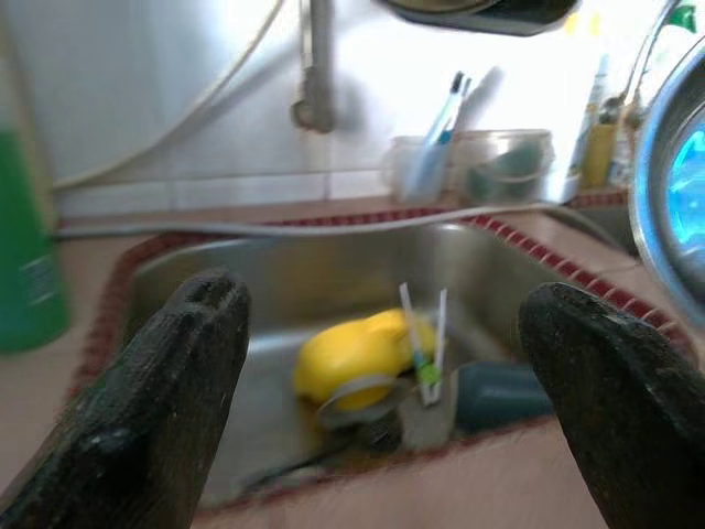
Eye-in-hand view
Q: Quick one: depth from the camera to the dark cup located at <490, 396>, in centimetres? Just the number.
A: 39.3
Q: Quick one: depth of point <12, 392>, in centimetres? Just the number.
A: 25.0
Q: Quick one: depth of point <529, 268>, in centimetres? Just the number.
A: 47.0
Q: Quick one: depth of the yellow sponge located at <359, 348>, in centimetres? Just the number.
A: 42.0
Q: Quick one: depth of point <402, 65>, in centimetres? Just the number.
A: 54.7
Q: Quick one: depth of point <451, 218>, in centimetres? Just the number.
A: 54.6
